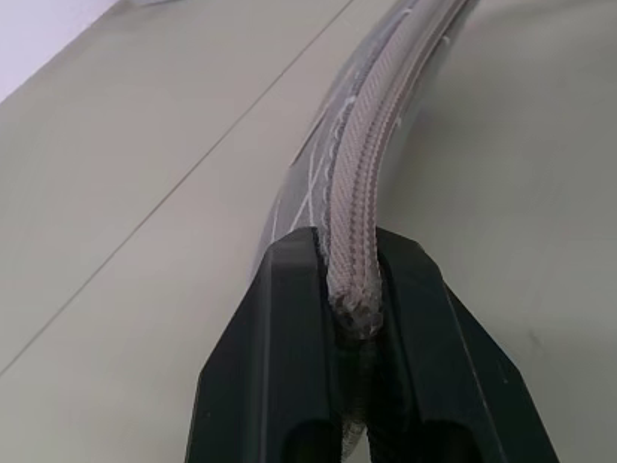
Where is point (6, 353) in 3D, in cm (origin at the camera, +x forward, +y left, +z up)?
(27.1, 14.1, -5.7)

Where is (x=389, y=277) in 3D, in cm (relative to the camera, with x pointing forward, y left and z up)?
(7.3, -1.0, -0.6)

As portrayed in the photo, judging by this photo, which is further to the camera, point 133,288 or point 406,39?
point 133,288

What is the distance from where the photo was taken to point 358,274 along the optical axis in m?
0.072

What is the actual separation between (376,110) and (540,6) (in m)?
0.209

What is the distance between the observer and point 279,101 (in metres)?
0.313

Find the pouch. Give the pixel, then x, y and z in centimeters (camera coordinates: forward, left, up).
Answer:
(394,104), at (8.7, -1.3, 1.9)

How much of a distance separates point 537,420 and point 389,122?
4.3cm

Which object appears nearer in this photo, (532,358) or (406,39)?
(406,39)

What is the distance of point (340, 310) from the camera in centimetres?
7.1

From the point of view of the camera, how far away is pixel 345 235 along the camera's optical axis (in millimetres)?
75

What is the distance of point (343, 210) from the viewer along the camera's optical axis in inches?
3.04

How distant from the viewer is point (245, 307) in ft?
0.231

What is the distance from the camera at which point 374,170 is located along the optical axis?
0.081 metres

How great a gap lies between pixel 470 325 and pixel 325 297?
0.055ft

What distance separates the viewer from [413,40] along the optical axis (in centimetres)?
9.5

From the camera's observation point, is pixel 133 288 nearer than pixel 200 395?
No
